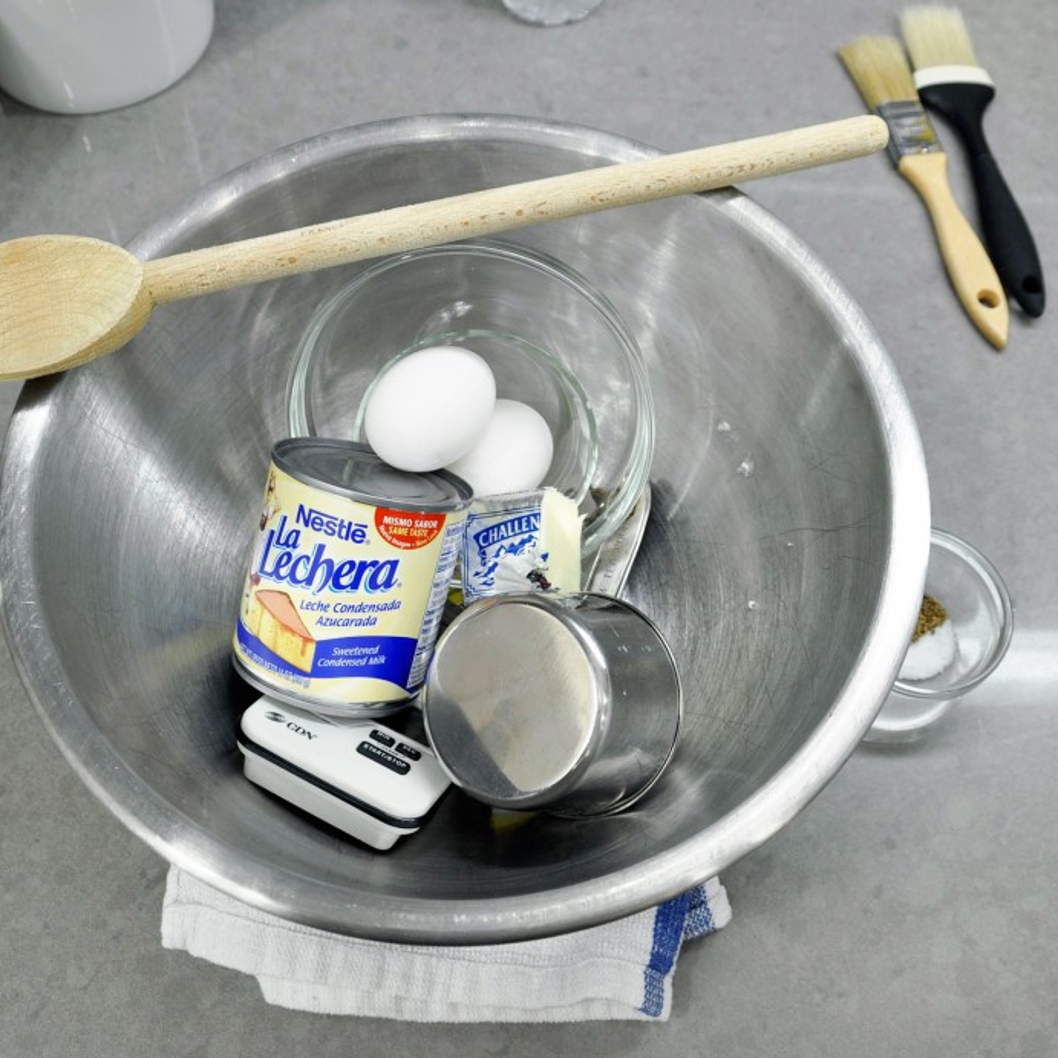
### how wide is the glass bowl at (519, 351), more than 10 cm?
yes

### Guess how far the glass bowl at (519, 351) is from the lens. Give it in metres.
Its depth is about 0.828 m.

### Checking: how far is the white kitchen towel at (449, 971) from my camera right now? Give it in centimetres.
About 72.2 cm.

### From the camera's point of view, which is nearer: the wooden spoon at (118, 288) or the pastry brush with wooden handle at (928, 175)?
The closer one is the wooden spoon.

